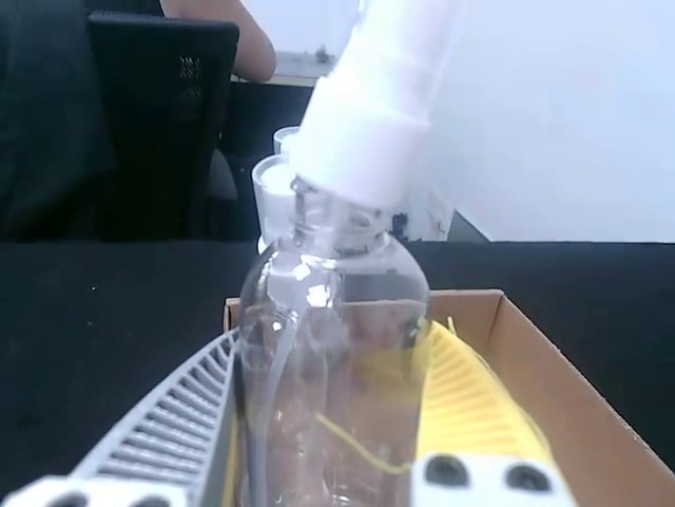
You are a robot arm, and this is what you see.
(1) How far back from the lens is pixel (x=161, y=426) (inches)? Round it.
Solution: 3 inches from the camera.
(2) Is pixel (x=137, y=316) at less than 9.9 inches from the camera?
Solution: No.
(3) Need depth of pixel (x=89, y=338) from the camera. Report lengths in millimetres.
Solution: Looks like 298 millimetres.
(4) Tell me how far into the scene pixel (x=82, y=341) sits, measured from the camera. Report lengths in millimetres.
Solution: The camera is 296 millimetres from pixel (x=82, y=341).
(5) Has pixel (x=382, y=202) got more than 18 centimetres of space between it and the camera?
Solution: No.
